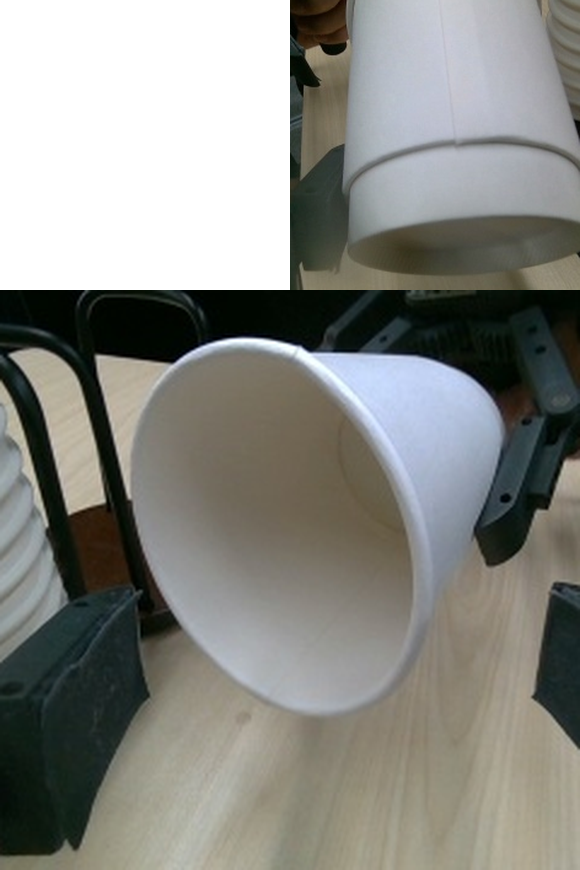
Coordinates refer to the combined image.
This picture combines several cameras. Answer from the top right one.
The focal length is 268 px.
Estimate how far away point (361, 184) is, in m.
0.06
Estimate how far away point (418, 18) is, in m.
0.07
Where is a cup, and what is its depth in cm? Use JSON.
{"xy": [457, 149], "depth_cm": 5.3}
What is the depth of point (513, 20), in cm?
6.9
